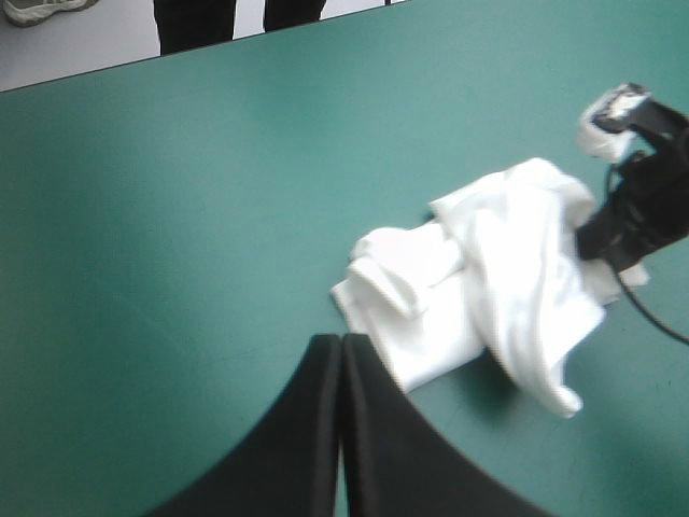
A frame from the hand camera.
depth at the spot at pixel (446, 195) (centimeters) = 52.0
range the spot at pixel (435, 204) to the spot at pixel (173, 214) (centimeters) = 24.4
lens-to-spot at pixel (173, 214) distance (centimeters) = 48.6
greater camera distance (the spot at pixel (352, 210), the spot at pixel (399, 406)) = spot at pixel (352, 210)
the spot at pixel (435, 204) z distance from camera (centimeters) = 50.9
